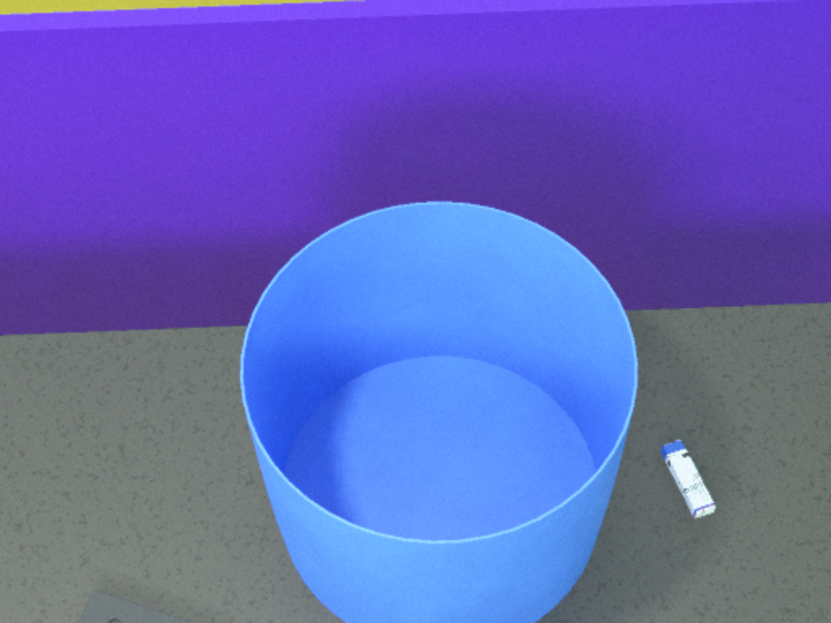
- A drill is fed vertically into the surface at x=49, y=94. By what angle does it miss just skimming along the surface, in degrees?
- 0°
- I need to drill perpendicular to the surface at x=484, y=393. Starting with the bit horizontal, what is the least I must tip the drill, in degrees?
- 90°
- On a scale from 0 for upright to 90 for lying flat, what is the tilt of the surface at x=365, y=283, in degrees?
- 1°
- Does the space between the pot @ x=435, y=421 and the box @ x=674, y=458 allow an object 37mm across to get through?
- yes
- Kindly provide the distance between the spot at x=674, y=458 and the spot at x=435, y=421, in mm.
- 190mm
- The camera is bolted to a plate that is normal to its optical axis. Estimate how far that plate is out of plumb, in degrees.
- 57°
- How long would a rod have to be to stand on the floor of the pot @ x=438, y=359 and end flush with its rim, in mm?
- 200mm
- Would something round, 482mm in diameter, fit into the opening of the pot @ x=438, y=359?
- no
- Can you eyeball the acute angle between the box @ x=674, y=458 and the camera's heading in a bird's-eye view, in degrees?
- 18°
